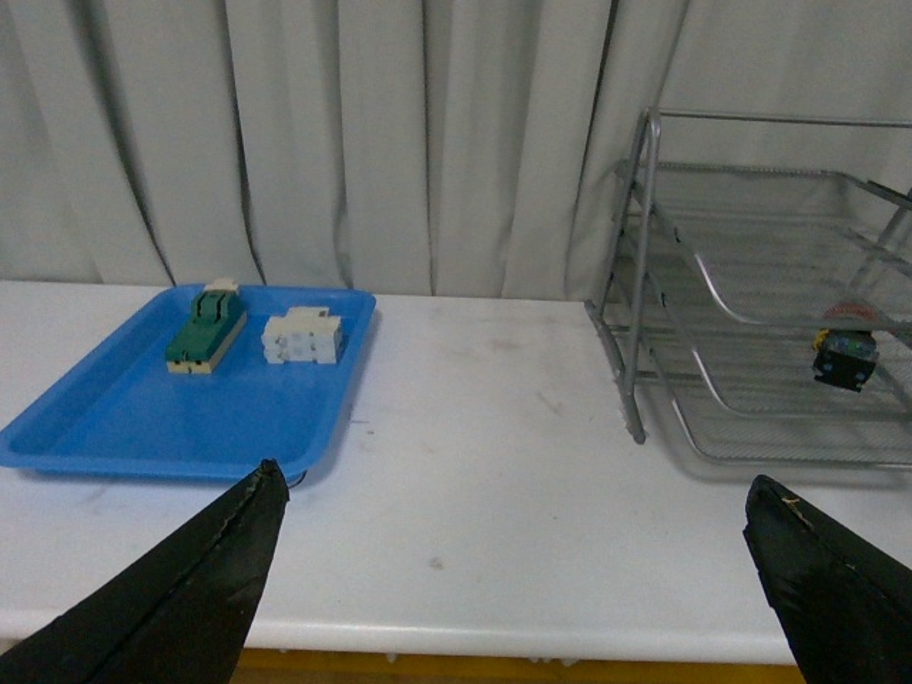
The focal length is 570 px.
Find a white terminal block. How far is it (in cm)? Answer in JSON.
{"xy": [302, 338], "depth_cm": 59.4}
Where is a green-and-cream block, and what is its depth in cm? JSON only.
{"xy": [207, 328], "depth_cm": 60.4}
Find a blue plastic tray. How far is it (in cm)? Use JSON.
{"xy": [100, 429], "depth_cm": 50.8}
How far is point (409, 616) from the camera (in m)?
0.360
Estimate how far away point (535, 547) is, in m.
0.410
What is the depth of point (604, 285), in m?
0.683
